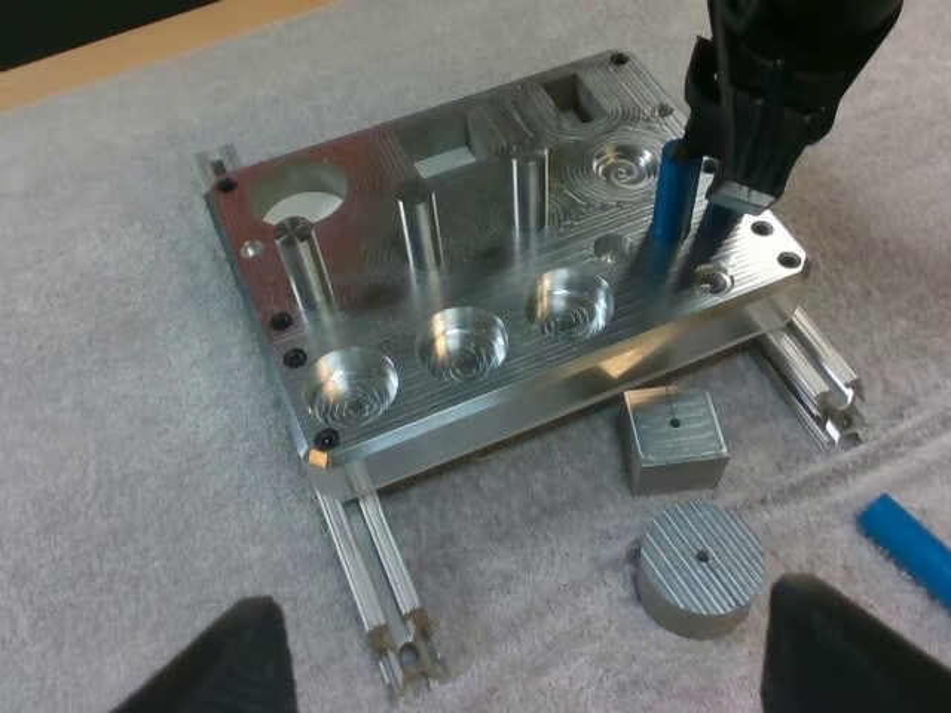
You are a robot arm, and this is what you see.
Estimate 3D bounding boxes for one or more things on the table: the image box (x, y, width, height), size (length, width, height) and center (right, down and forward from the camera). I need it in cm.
aluminum rail: [315, 490, 132, 210], [8.5, 2.5, 2.3], [-3.9, 9.7, 38.1] cm
metal cube block: [620, 388, 110, 107], [4.2, 4.1, 2.9], [8.7, 4.0, 40.9] cm
aluminum rail: [753, 309, 115, 140], [6.0, 2.7, 2.4], [15.9, 1.3, 42.7] cm

